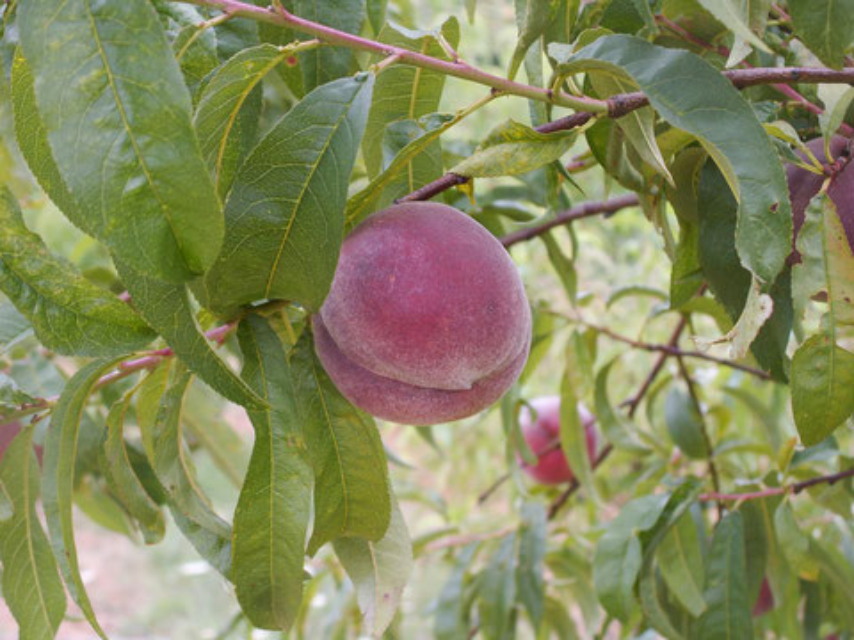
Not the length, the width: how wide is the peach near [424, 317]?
7 centimetres
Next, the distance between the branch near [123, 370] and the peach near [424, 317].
12 centimetres
